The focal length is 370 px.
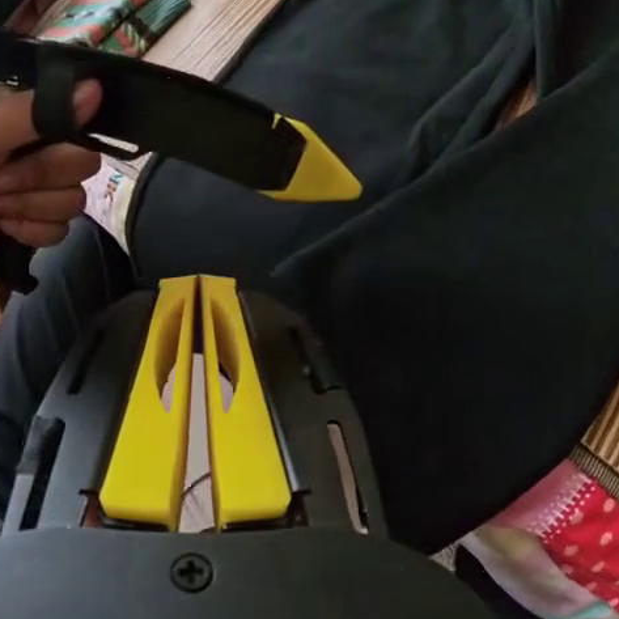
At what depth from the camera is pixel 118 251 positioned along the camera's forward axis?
40.2cm

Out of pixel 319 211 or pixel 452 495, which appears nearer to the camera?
pixel 452 495

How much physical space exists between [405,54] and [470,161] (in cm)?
14.8

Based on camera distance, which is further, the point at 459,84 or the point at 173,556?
the point at 459,84

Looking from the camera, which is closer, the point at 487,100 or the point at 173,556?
the point at 173,556

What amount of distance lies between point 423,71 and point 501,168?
128 mm

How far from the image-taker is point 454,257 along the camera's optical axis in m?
0.23

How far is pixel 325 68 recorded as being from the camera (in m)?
0.32

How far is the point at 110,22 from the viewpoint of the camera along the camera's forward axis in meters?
0.42

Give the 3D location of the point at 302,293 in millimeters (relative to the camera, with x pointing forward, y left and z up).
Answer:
(256, 4, 11)

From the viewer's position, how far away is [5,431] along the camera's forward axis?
274mm

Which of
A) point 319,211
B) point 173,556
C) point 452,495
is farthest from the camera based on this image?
point 319,211

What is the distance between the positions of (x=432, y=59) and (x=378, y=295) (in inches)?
9.12

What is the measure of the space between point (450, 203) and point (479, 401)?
0.409 feet

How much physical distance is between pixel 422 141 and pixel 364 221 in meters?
0.08

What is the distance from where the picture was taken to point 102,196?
14.51 inches

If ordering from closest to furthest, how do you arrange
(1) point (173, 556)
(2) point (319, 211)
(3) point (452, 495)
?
1. (1) point (173, 556)
2. (3) point (452, 495)
3. (2) point (319, 211)

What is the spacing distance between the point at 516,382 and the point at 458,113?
20.3 cm

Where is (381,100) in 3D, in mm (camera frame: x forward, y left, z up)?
(290, -71, 175)

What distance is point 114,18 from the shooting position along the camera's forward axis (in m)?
0.42

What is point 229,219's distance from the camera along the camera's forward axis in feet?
0.96

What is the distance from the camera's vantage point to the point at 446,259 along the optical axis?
0.759 ft

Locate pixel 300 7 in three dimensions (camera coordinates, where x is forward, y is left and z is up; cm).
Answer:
(36.3, -1.6, 36.2)
